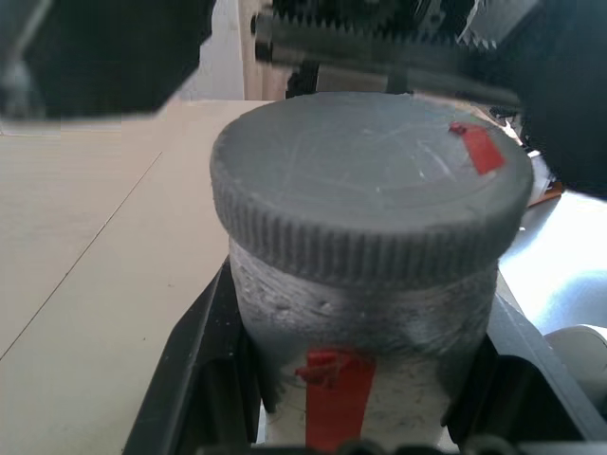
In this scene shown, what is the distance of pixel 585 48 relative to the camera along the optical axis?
64 millimetres

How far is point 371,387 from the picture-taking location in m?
0.06

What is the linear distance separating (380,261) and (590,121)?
4.5 centimetres

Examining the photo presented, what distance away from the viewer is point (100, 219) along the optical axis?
0.37 m

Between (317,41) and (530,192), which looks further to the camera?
(317,41)

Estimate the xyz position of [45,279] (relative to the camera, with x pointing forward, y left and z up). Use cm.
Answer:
(30.6, 21.5, -4.2)

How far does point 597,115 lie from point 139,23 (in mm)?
77

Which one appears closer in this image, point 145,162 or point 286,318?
point 286,318

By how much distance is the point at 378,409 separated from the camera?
6.1cm

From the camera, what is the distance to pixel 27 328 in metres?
0.27

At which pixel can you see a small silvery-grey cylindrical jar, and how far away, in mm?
(366,323), 53 mm

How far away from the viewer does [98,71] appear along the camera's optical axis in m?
0.05

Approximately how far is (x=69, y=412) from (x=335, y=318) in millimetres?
236

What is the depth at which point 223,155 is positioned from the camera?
58mm

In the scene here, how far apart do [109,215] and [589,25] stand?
40.4cm

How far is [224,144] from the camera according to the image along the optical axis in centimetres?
6.1

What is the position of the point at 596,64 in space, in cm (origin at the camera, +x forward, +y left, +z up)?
(6.2, -4.9, 2.8)

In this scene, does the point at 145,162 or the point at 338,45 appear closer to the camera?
the point at 338,45

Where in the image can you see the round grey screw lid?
[366,185]
